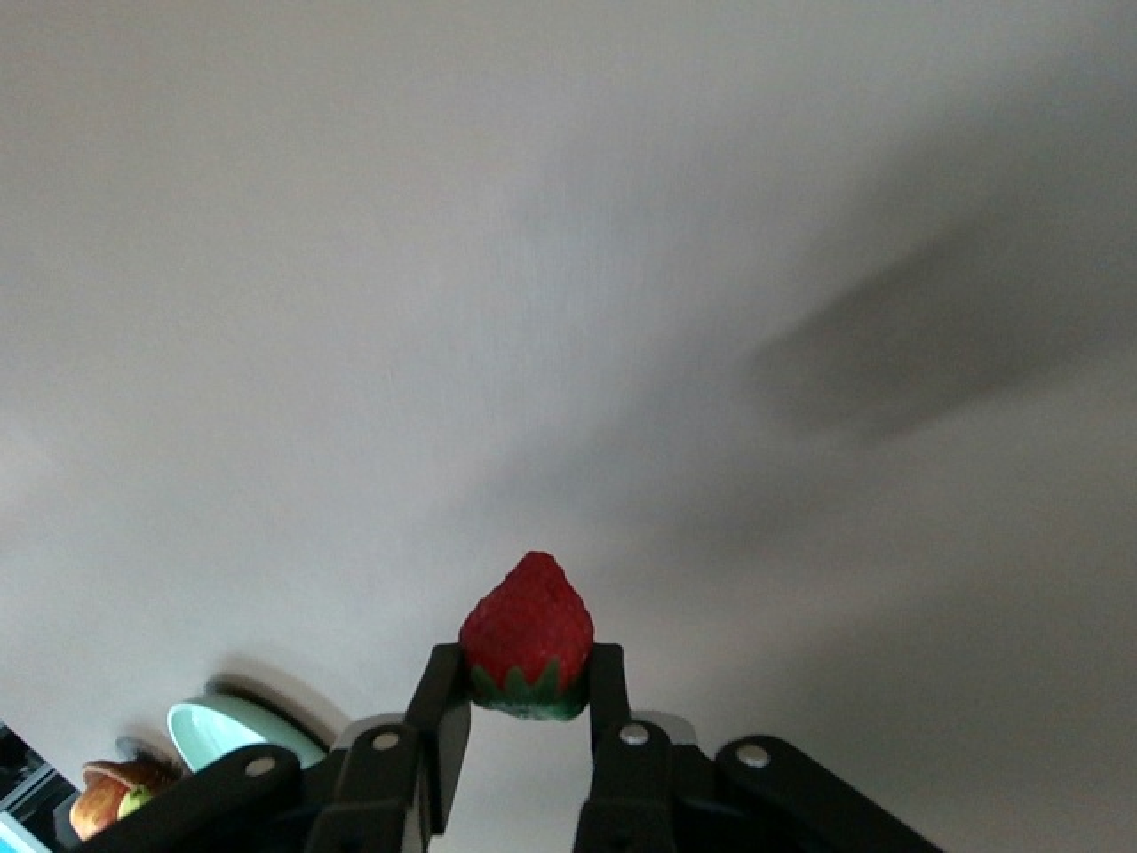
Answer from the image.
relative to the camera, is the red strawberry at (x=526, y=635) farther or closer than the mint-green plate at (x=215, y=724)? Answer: closer
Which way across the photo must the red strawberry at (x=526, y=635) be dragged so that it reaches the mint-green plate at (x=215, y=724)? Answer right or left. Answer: left
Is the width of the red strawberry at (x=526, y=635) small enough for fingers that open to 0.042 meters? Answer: yep
